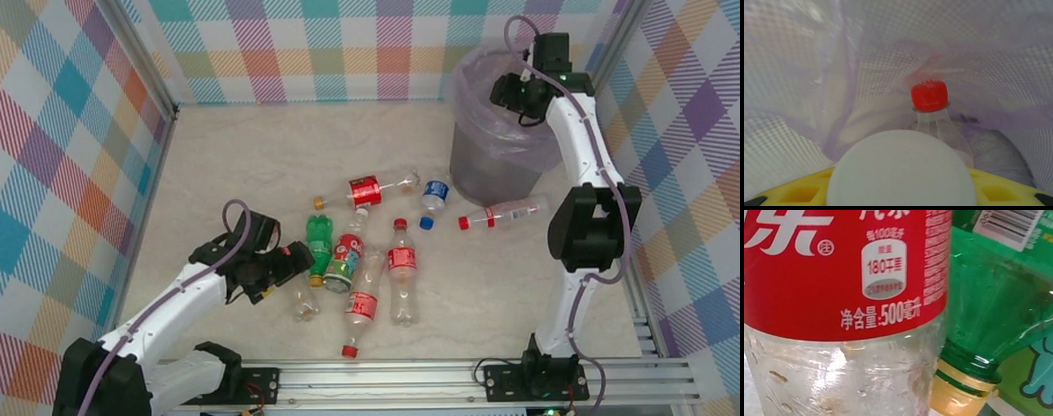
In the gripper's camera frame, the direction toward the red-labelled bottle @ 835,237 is up.
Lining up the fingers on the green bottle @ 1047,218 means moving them 1.9 inches right and 1.6 inches up.
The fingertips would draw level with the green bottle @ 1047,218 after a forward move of 1.3 inches.
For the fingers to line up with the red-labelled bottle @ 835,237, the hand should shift 0.4 inches left.
